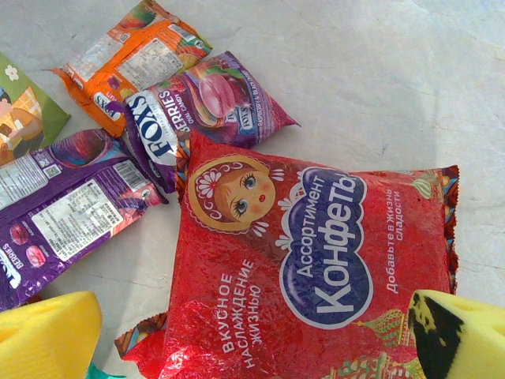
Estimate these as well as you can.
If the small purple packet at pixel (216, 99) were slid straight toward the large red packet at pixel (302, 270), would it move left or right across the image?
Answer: Right.
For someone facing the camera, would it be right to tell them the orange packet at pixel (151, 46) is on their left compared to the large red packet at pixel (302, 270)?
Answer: No.
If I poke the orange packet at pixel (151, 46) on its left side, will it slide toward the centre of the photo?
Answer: Yes.
